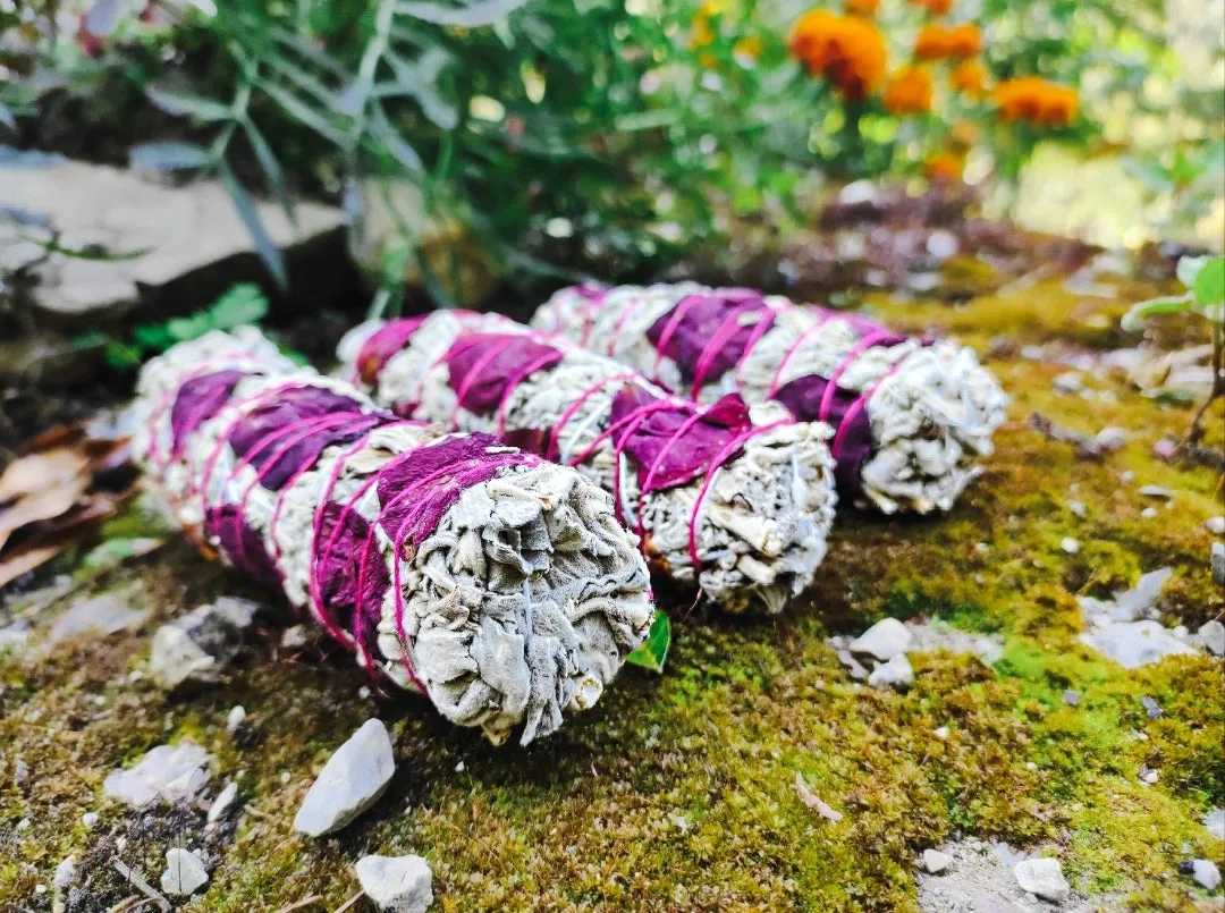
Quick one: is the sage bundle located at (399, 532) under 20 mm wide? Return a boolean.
False
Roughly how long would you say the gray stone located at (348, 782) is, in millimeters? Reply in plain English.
Roughly 21 mm.
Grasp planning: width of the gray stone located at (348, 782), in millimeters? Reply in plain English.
10 mm, roughly.
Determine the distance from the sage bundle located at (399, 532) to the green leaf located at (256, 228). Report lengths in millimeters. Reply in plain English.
Estimated: 131 mm.
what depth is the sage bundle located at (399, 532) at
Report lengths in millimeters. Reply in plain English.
I'd say 153 mm.
